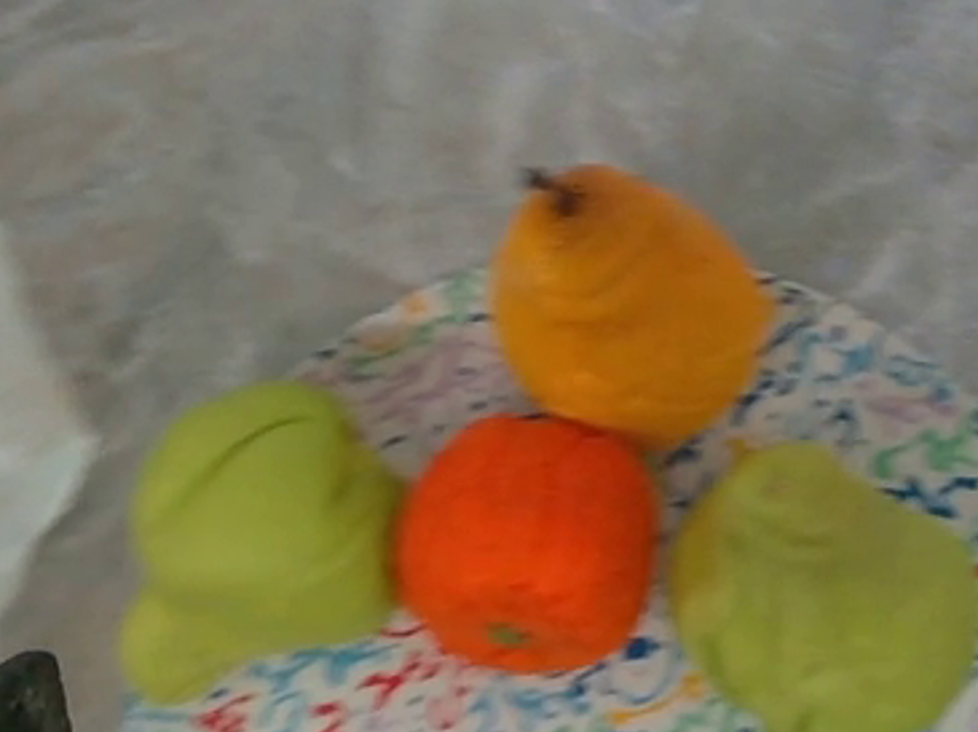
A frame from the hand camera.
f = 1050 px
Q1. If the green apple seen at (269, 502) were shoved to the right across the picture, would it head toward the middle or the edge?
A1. The middle.

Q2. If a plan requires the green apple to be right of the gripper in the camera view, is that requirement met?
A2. No.

